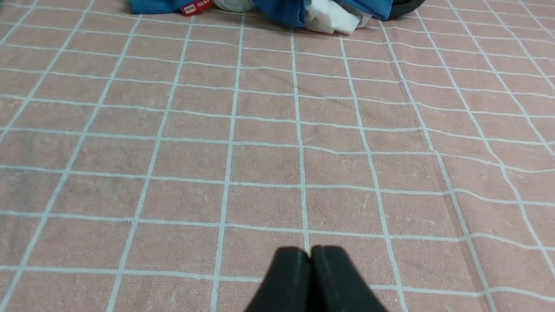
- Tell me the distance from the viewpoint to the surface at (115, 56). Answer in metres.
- roughly 0.496 metres
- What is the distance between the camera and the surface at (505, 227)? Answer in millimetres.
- roughly 375 millimetres
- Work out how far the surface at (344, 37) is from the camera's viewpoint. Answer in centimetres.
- roughly 57.9 centimetres
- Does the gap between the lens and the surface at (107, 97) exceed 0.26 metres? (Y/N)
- Y
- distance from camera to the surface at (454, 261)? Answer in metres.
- roughly 0.346 metres
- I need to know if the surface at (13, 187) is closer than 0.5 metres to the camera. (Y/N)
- Y
